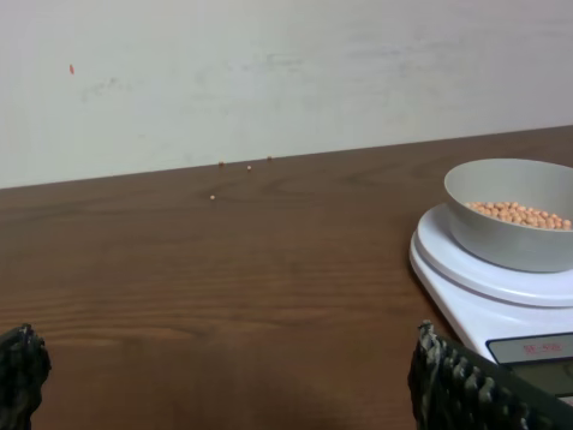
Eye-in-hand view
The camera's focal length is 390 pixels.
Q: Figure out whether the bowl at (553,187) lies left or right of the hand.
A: right
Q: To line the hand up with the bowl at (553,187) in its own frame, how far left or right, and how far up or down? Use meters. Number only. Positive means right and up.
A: 0.275, -0.051
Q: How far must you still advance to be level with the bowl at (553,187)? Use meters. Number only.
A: 0.237
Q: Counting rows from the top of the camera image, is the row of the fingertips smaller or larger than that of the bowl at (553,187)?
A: larger
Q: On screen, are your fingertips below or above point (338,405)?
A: above
